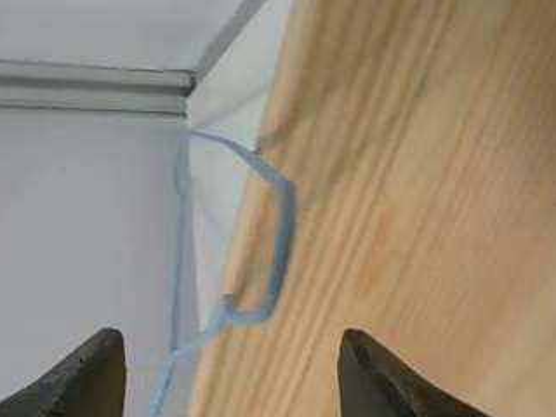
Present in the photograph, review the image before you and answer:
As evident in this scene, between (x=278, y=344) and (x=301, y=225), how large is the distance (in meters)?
0.066

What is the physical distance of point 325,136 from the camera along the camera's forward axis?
9.28 inches

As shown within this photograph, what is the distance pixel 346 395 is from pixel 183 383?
1.366ft

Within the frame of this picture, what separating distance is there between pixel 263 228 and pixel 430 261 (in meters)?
0.061

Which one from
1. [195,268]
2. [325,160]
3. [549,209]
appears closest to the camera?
[549,209]

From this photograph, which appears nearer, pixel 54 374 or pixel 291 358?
pixel 54 374

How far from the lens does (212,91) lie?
0.461 meters

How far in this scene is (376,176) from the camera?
0.254 m

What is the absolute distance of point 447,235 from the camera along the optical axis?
0.732 ft

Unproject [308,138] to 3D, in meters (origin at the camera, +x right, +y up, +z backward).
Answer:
(0.010, 0.023, -0.234)

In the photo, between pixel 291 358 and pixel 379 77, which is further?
pixel 291 358

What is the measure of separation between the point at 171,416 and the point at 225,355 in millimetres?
263

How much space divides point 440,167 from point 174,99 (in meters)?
0.369

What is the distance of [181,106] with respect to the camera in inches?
22.29

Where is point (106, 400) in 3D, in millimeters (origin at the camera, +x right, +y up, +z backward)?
(-31, -35, -119)

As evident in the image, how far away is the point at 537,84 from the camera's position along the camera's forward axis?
0.626 feet

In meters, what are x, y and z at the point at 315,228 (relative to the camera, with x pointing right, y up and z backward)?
(0.014, -0.008, -0.259)

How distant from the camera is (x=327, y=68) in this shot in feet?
0.721

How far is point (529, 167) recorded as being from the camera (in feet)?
0.629

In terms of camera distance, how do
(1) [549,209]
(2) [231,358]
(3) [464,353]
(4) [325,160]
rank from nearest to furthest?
1. (1) [549,209]
2. (3) [464,353]
3. (4) [325,160]
4. (2) [231,358]

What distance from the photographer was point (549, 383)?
7.11 inches

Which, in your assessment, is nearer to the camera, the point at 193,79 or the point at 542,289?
the point at 542,289

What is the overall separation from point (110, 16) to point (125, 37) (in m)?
0.035
